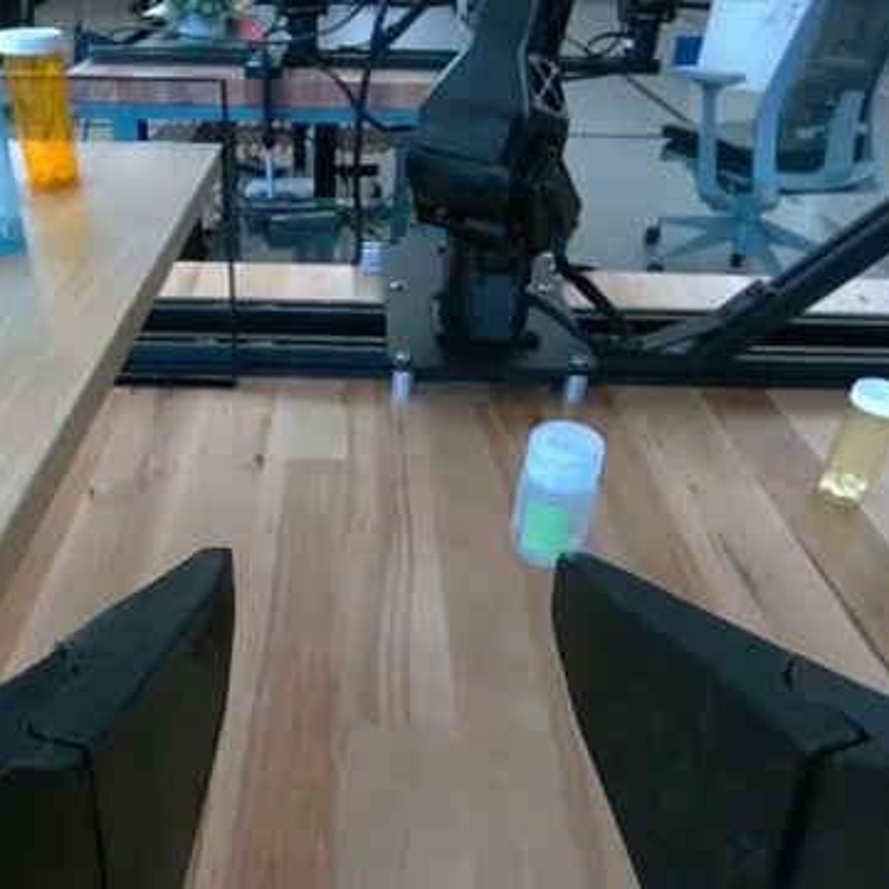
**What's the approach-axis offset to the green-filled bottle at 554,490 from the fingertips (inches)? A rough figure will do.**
Around 9 in forward.

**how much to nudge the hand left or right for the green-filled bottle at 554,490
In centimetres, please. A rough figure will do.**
It's 8 cm to the right.

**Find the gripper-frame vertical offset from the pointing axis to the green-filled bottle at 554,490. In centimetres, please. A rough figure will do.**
It's 8 cm down.

